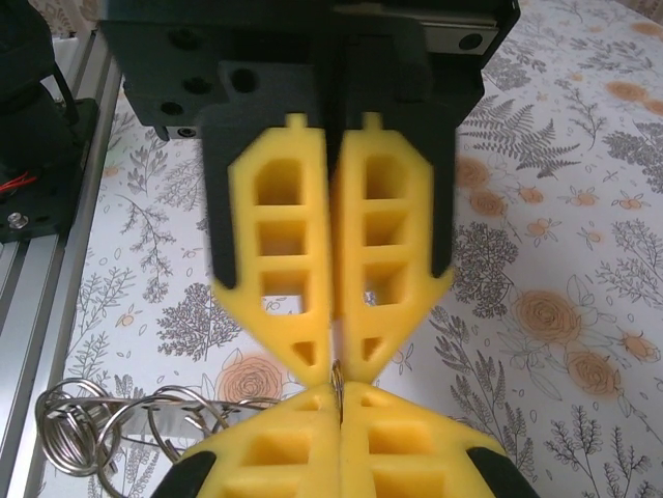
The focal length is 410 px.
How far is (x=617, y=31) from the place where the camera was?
530mm

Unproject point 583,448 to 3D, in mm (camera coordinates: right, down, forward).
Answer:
(133, 107, 214)

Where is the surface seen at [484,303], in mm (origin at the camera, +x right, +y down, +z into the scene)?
(101, 37, 273)

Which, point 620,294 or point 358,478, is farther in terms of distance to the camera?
point 620,294

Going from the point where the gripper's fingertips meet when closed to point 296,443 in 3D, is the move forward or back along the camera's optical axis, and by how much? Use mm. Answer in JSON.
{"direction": "back", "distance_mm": 22}

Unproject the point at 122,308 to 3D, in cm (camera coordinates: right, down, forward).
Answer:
(-14.7, 4.2, 27.9)

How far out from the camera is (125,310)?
0.28m

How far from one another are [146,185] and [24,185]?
3.92 inches

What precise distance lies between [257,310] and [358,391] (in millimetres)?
27

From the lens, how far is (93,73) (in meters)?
0.50

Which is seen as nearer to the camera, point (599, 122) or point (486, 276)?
point (486, 276)

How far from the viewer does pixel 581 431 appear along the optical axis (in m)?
0.22

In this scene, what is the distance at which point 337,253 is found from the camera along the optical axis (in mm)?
97

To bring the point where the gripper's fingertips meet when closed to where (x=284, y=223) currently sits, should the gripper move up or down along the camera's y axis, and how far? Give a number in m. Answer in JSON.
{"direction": "up", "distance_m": 0.041}

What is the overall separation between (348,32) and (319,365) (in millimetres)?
75

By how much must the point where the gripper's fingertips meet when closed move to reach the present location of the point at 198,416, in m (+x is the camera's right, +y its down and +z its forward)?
(-0.076, 0.056, 0.126)

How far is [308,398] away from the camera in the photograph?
3.21 inches

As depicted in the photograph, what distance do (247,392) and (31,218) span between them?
23.7 centimetres

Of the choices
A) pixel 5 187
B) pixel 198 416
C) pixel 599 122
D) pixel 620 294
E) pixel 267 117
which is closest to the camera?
pixel 267 117

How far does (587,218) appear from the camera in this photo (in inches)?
12.57

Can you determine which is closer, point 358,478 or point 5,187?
point 358,478

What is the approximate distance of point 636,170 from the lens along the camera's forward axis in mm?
354

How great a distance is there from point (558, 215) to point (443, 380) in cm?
17.6

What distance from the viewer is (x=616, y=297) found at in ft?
0.89

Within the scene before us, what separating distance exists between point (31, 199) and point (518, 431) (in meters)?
0.40

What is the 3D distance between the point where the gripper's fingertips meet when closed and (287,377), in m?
0.16

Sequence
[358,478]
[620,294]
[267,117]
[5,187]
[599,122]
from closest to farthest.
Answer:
[358,478], [267,117], [620,294], [5,187], [599,122]
